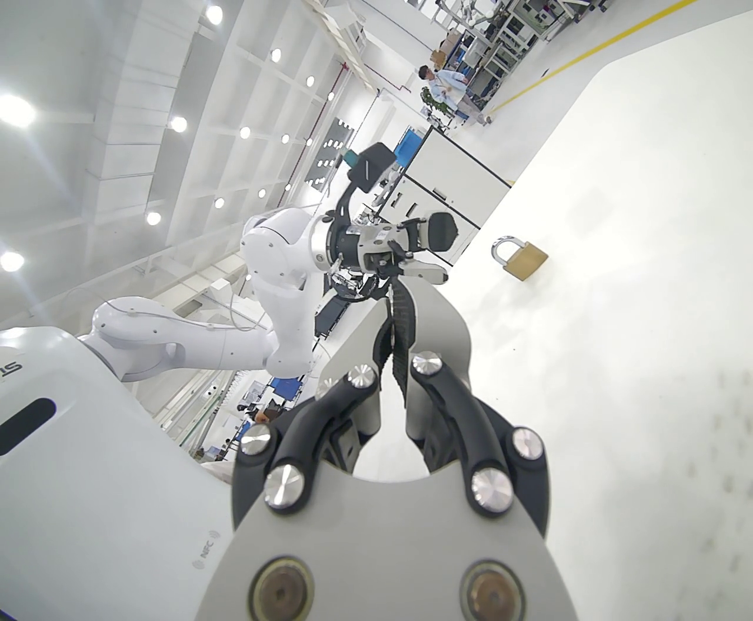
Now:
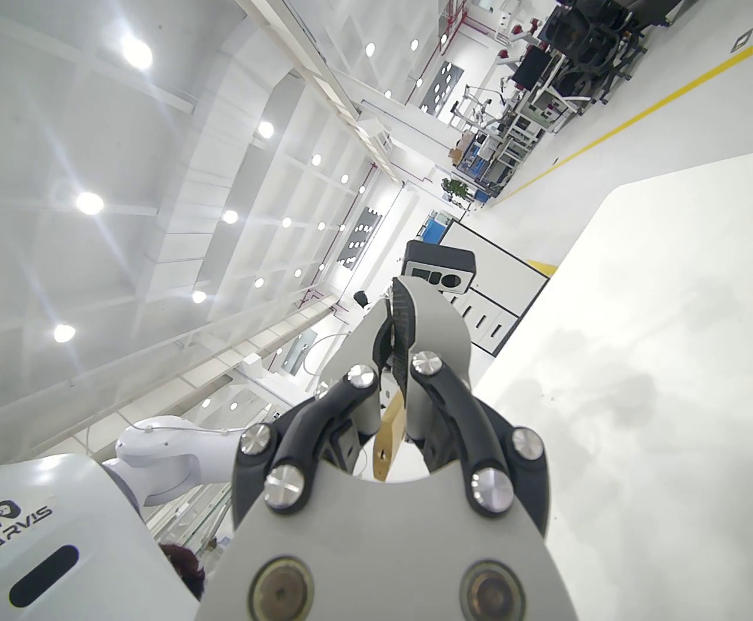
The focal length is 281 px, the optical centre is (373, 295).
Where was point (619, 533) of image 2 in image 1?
[572, 339]
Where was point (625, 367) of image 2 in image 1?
[588, 216]
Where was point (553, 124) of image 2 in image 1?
[547, 30]
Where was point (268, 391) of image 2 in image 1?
[241, 316]
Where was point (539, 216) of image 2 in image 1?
[518, 134]
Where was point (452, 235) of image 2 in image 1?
[429, 146]
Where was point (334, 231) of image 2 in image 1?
[300, 146]
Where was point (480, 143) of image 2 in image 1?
[466, 47]
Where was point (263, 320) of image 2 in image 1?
[229, 245]
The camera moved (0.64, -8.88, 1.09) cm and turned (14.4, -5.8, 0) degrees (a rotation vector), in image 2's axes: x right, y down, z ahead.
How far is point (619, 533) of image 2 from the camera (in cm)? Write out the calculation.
Same point in image 1: (572, 339)
Lens distortion: too large to triangulate
Estimated depth ≈ 18.8 cm
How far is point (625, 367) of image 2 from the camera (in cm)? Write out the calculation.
Same point in image 1: (588, 216)
Lens distortion: too large to triangulate
Estimated depth ≈ 27.5 cm
